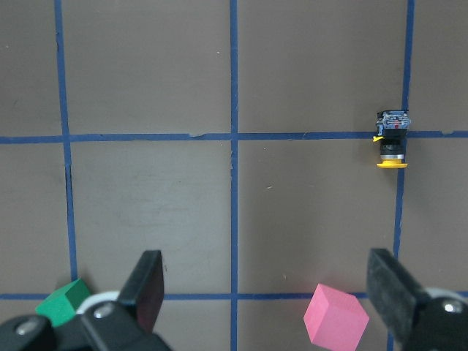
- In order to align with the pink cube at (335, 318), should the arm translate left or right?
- right
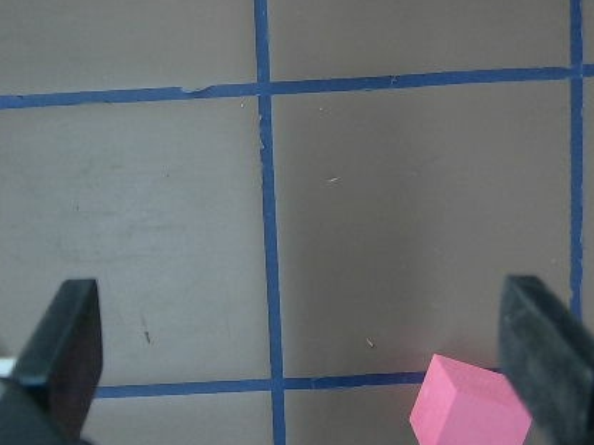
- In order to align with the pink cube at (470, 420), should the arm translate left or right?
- right
